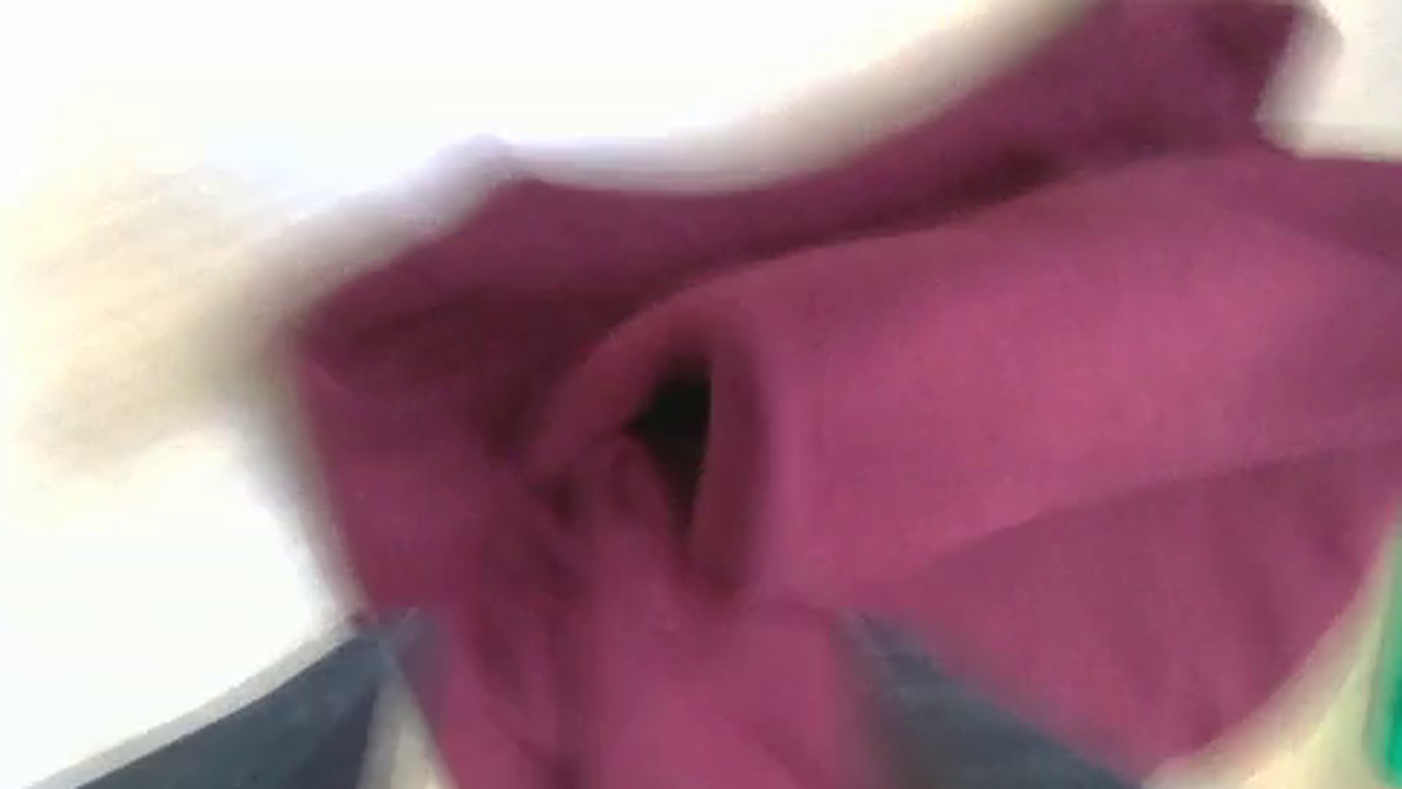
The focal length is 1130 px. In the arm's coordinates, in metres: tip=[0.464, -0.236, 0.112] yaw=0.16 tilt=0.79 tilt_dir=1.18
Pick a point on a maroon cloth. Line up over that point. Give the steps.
Maroon cloth: pixel (1076, 382)
Spot straight below the gripper: (464, 512)
Error right in the image ≈ 0.106 m
Error up in the image ≈ 0.022 m
Image right, in the arm's axes = (cos(yaw), sin(yaw)) = (cos(0.16), sin(0.16)) = (0.987, 0.159)
Image up, in the arm's axes = (-sin(yaw), cos(yaw)) = (-0.159, 0.987)
Move = error right · image right + error up · image up = 0.106 · (0.987, 0.159) + 0.022 · (-0.159, 0.987) = (0.101, 0.039) m
Goal = tip + move = (0.464, -0.236) + (0.101, 0.039) = (0.565, -0.197) m
Length of the move = √(0.101² + 0.039²) = 0.108 m
Lined up before moving (within 0.02 m)? 0.108 ≥ 0.02, so no
